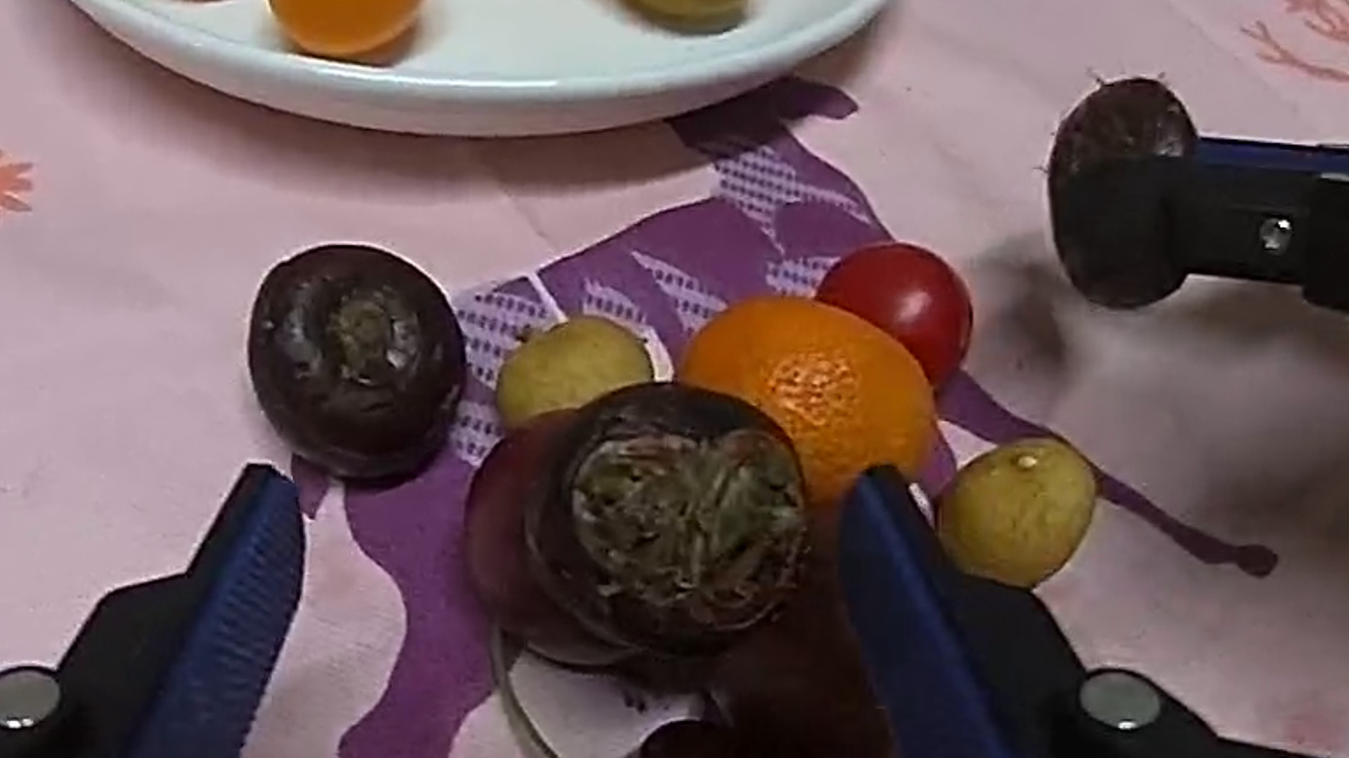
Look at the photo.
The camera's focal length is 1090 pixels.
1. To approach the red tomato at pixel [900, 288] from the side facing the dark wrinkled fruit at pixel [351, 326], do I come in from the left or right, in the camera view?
left
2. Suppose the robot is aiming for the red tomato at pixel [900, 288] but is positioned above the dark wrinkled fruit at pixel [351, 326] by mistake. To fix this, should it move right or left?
right
